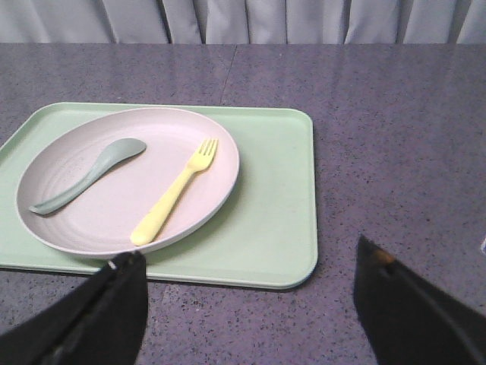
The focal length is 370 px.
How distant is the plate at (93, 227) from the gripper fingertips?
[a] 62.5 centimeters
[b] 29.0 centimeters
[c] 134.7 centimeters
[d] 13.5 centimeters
b
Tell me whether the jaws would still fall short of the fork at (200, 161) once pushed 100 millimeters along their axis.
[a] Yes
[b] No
a
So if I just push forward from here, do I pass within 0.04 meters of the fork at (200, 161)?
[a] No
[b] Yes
a
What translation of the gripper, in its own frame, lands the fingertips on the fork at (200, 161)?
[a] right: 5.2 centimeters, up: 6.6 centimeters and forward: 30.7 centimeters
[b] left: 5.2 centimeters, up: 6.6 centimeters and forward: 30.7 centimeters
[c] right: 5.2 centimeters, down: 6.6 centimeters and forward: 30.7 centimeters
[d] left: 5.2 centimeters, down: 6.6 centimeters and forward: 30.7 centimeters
d
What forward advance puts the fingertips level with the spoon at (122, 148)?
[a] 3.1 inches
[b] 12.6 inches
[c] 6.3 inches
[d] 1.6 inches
b
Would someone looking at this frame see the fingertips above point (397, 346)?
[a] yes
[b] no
a
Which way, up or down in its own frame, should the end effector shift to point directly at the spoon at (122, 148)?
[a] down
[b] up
a
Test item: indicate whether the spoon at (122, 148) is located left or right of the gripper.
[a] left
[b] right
a
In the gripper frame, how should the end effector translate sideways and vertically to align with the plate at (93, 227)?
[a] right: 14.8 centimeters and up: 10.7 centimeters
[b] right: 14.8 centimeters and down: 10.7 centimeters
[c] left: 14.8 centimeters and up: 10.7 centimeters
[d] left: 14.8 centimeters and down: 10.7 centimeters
d
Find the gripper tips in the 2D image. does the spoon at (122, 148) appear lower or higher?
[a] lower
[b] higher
b
